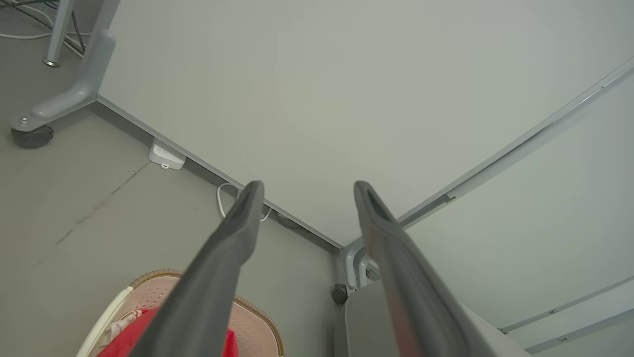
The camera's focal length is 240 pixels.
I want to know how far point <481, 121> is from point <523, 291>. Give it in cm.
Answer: 105.5 cm
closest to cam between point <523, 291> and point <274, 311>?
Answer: Point <274, 311>
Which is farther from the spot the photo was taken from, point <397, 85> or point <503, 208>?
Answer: Point <503, 208>
